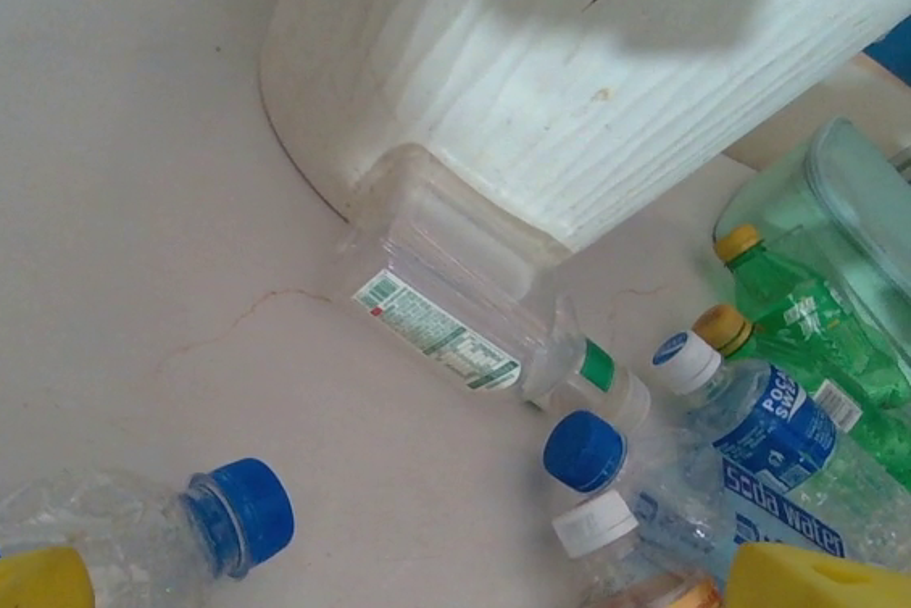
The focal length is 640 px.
Input: As the image shows it, is the blue cap at pixel (582,455) left or right of the blue-capped bottle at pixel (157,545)?
Output: Right.
Input: Does moving the blue cap at pixel (582,455) to where the blue-capped bottle is mean moving it farther from the camera or closer to the camera?
Output: Closer.
